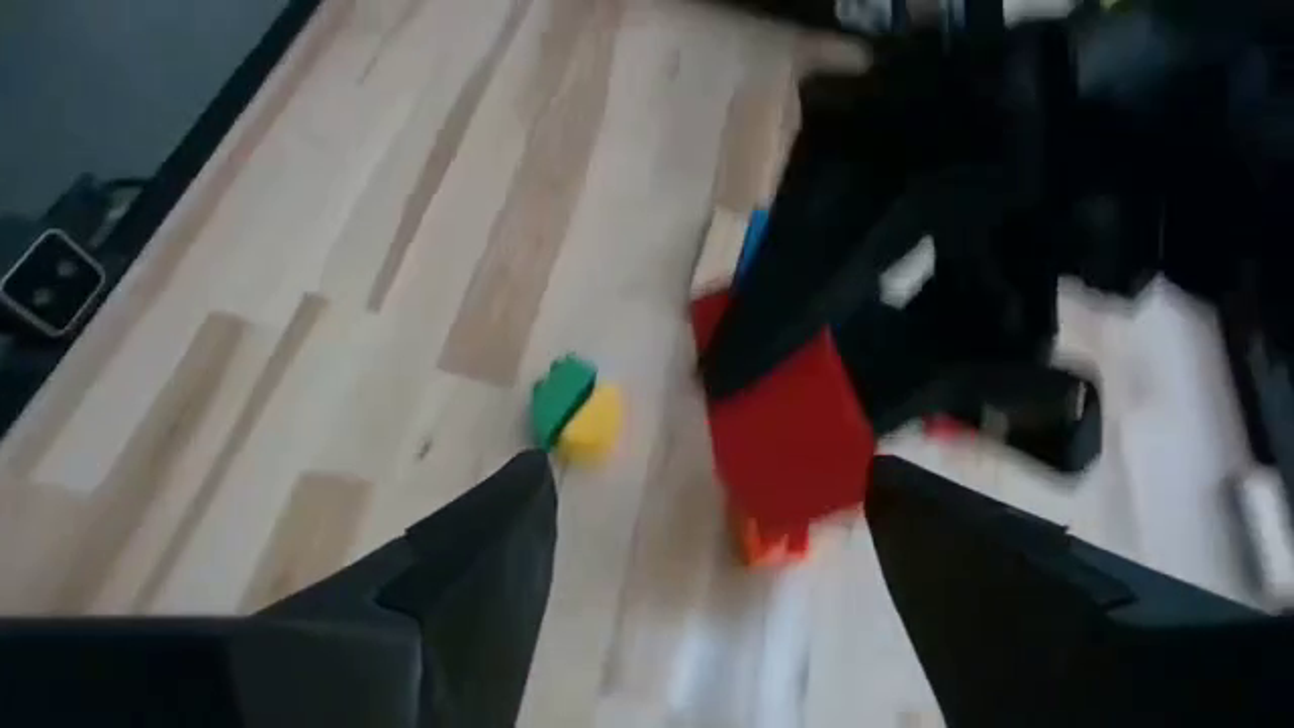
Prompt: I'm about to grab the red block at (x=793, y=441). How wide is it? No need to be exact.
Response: 0.03 m.

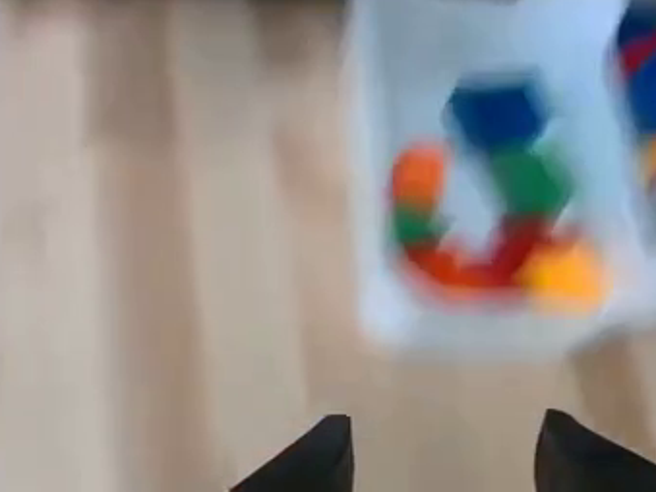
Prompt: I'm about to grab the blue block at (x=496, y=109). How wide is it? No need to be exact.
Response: 0.05 m.

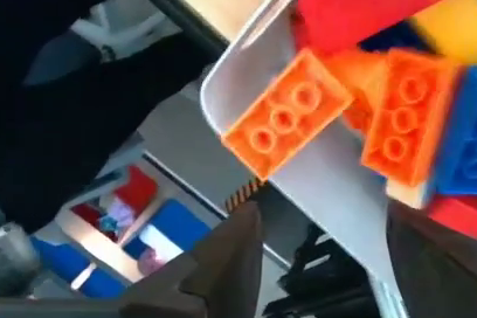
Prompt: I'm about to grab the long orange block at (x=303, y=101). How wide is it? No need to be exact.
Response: 0.03 m.

